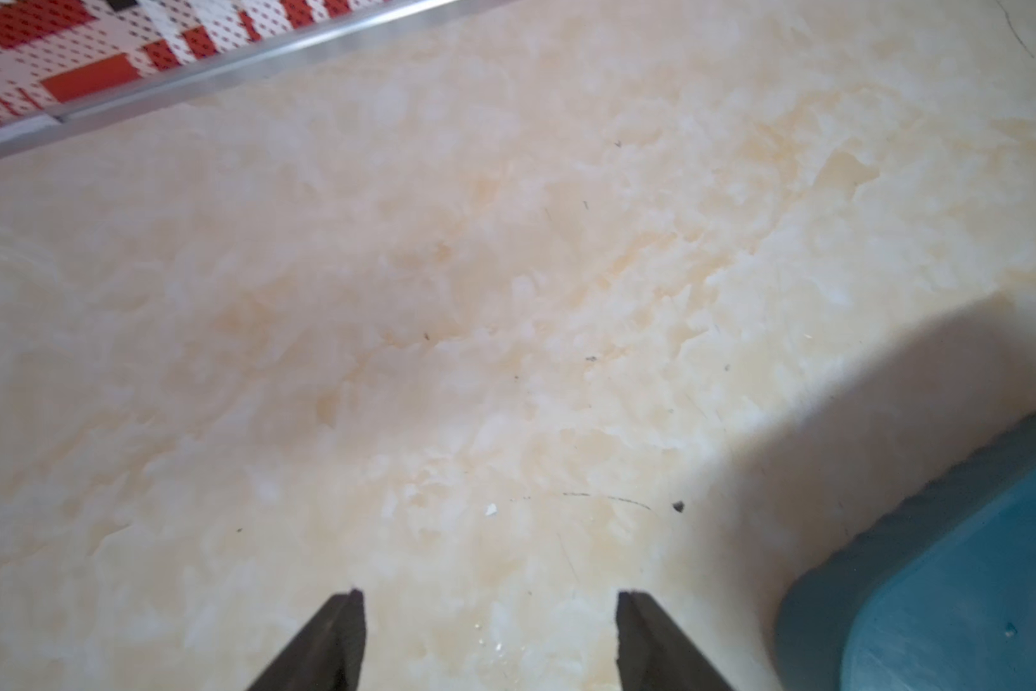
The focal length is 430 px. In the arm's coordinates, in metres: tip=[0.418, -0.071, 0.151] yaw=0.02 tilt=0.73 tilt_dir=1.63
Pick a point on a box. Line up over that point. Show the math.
Box: pixel (957, 623)
Spot straight below the gripper: (490, 543)
Error right in the picture ~ 0.231 m
Error up in the picture ~ -0.036 m
Picture right, in the arm's axes = (cos(yaw), sin(yaw)) = (cos(0.02), sin(0.02)) = (1.000, 0.020)
Picture up, in the arm's axes = (-sin(yaw), cos(yaw)) = (-0.020, 1.000)
Move = error right * picture right + error up * picture up = 0.231 * (1.000, 0.020) + (-0.036) * (-0.020, 1.000) = (0.232, -0.031) m
Target = tip + move = (0.418, -0.071) + (0.232, -0.031) = (0.650, -0.102) m
Length of the move = sqrt(0.232**2 + (-0.031)**2) = 0.234 m
Lined up before moving (within 0.02 m)? 0.234 >= 0.02, so no
